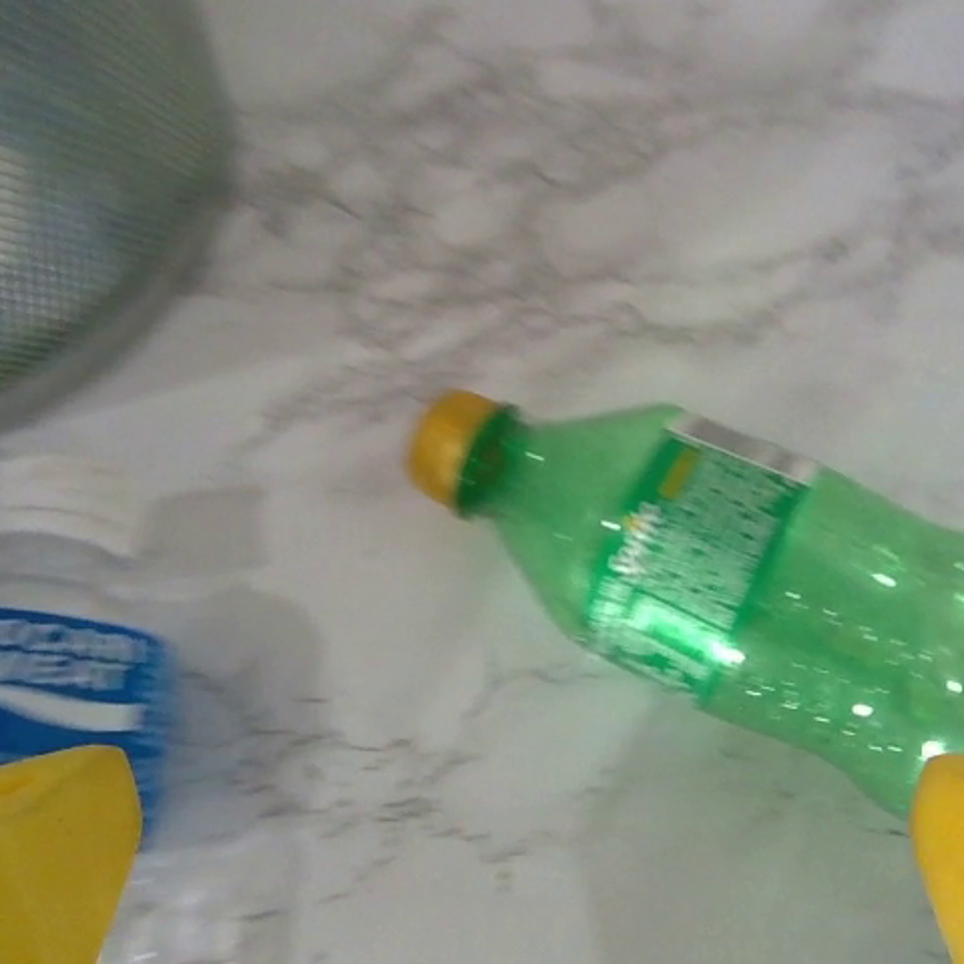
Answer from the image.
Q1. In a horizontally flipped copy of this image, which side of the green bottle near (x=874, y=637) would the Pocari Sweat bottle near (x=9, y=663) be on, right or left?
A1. right

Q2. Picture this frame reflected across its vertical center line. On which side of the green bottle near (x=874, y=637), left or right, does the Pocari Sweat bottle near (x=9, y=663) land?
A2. right

